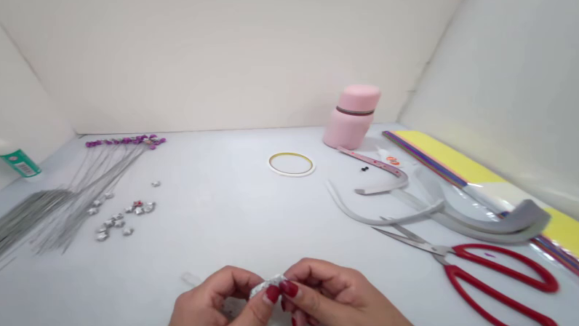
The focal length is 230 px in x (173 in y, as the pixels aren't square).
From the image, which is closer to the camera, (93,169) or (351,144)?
(93,169)

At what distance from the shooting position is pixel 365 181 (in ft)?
1.434

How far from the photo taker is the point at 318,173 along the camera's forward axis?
440 mm

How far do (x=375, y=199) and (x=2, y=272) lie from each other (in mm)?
503

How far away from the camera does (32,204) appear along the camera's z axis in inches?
10.81

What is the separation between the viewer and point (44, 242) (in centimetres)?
23.7

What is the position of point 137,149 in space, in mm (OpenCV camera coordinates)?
(-323, -38, 425)

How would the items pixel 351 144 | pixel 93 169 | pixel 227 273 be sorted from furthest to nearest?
pixel 351 144, pixel 93 169, pixel 227 273

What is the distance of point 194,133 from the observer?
1.646 feet

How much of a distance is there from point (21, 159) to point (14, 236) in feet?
0.546

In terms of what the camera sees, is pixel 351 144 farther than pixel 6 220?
Yes

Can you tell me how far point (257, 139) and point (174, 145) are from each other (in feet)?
0.611

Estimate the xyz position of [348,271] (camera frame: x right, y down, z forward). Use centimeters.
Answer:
(4.6, 12.1, 22.1)

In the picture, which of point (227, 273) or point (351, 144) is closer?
point (227, 273)

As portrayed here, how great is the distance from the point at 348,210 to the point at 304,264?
170 millimetres

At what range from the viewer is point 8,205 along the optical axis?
26.3 cm

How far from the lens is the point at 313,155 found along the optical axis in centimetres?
48.4

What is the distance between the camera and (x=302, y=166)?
45.0 cm

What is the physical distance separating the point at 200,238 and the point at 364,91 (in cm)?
41.4

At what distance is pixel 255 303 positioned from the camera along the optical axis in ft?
0.604

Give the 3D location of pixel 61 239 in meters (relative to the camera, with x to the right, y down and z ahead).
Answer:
(-0.293, 0.135, 0.245)

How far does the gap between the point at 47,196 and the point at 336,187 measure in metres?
0.475

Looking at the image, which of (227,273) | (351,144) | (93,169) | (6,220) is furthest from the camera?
(351,144)
